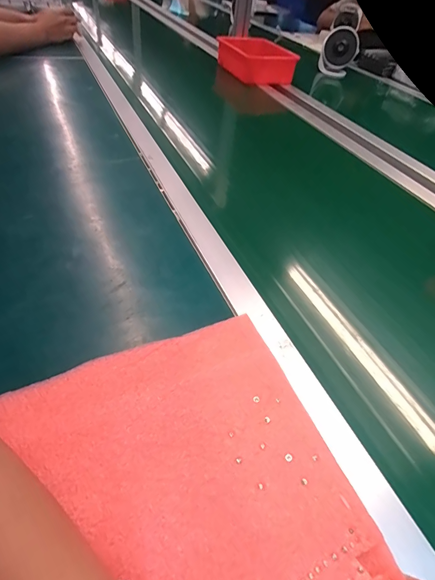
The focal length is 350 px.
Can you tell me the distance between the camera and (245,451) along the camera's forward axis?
0.904 feet

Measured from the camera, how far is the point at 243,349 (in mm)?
343

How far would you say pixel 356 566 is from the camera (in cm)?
22.8

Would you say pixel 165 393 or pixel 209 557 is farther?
pixel 165 393

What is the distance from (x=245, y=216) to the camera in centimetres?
140.0

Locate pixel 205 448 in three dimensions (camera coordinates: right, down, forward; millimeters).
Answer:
(-9, 125, 275)

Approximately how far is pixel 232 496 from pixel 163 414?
0.269ft

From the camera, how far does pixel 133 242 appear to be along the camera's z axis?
0.47 m

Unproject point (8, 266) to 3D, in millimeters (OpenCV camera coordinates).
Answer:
(-246, -28, 409)

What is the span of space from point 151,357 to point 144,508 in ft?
0.41

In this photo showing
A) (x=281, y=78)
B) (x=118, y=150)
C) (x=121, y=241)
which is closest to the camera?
(x=121, y=241)

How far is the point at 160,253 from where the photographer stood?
17.83 inches

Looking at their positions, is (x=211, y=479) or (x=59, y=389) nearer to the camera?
(x=211, y=479)

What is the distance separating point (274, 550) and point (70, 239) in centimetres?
40.2

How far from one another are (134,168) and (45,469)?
484 millimetres

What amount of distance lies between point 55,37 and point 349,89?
1.44m

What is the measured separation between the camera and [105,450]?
0.27 metres

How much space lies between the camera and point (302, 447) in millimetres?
279

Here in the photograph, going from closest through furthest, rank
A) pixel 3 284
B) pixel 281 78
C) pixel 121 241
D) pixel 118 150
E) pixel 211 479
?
pixel 211 479, pixel 3 284, pixel 121 241, pixel 118 150, pixel 281 78

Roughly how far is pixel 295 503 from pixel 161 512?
9.6 cm

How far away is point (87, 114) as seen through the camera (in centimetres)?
74.7

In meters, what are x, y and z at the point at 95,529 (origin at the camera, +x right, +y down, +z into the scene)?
(-0.082, 0.161, 0.232)

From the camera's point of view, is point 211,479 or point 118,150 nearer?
point 211,479
